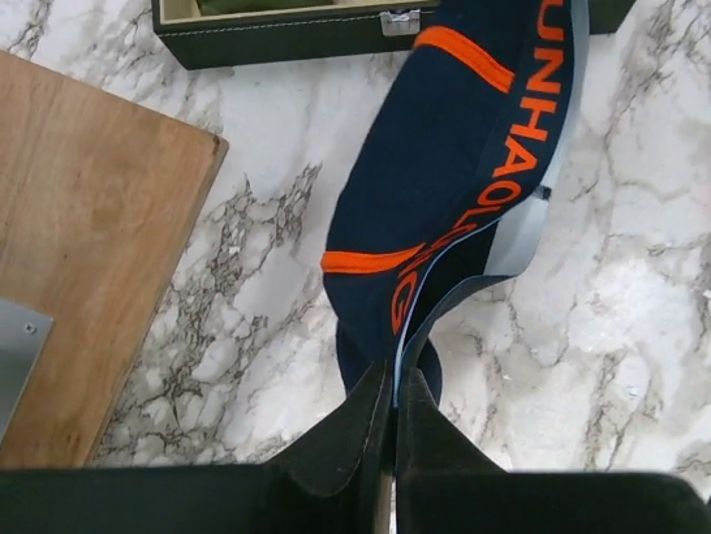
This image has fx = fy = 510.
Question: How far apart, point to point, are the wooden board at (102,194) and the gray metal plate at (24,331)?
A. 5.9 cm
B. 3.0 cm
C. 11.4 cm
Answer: C.

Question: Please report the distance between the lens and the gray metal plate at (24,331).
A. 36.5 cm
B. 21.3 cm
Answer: A.

